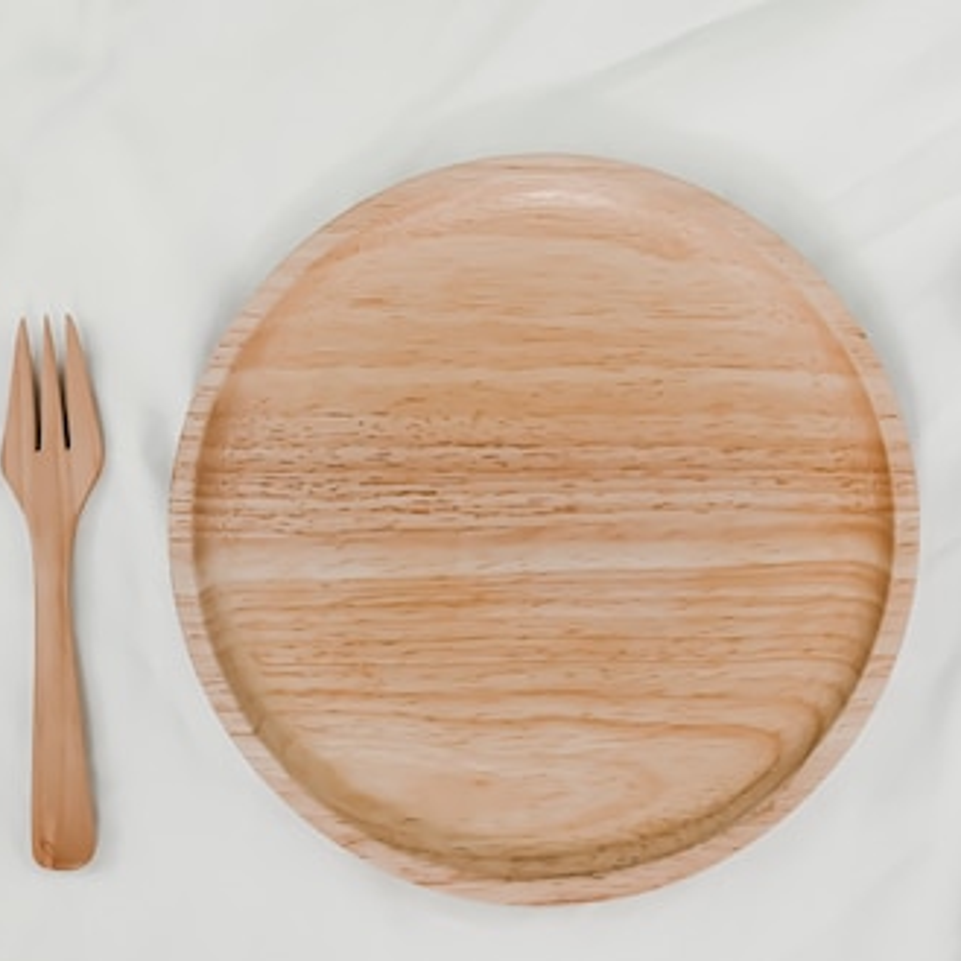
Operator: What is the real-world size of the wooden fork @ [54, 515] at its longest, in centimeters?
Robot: 16.2 cm
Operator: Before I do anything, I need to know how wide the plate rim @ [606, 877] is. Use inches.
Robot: 8.5 in
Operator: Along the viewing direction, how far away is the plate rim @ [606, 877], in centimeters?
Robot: 56.7 cm
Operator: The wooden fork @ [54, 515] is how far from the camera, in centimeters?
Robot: 57.8 cm
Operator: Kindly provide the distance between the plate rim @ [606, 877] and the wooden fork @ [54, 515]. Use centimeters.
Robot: 19.5 cm
